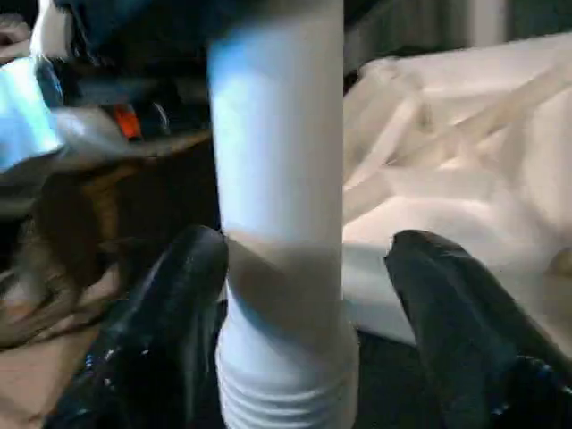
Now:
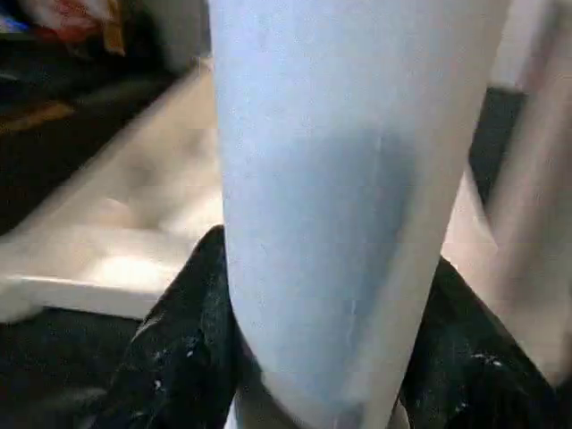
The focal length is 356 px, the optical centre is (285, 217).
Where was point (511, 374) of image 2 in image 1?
on the gripper
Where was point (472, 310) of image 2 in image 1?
on the gripper
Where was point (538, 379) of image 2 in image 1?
on the gripper
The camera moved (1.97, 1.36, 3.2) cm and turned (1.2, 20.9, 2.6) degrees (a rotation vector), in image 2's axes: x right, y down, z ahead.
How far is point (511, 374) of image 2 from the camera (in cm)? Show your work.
Same point in image 1: it moves with the camera, so can't triangulate
Depth by eye: about 5.7 cm
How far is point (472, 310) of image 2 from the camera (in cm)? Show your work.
Same point in image 1: it moves with the camera, so can't triangulate
Depth by eye: about 7.0 cm
